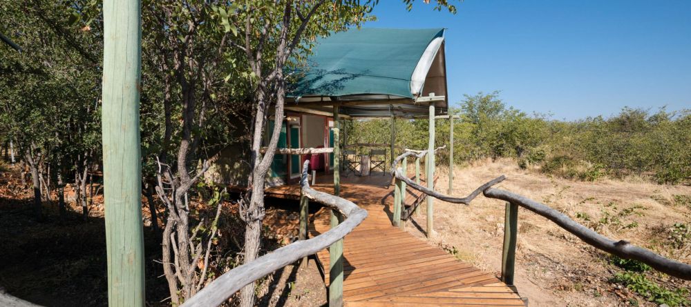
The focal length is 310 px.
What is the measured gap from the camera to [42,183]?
832 cm

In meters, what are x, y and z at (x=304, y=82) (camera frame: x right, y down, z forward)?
(-0.81, -1.40, 6.18)

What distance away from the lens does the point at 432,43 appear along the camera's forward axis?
23.4 feet

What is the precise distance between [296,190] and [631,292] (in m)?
5.93

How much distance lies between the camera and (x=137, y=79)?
1.34 metres

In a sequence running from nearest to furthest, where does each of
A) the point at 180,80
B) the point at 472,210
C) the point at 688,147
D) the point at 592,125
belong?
the point at 180,80, the point at 472,210, the point at 688,147, the point at 592,125

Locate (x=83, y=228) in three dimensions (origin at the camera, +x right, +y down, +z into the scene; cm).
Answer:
(-543, 156, 651)

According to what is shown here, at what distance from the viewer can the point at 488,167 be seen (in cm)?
1605

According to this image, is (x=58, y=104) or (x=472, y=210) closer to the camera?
(x=58, y=104)

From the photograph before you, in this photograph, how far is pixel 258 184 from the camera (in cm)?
356

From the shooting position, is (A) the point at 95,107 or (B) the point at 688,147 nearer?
(A) the point at 95,107

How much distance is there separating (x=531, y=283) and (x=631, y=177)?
38.6 feet

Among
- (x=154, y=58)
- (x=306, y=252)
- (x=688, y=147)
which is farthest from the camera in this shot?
(x=688, y=147)

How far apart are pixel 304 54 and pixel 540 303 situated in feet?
22.2

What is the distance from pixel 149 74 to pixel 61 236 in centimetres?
417

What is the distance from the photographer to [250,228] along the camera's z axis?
353cm

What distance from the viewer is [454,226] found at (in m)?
7.25

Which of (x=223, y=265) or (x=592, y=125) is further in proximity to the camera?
(x=592, y=125)

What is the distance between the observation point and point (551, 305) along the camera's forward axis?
407 centimetres

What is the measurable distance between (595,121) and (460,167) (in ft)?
37.6

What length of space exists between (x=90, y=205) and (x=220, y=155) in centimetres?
312

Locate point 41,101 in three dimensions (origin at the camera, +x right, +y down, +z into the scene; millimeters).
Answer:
(-4663, -796, 4812)

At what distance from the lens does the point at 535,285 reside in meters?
4.61
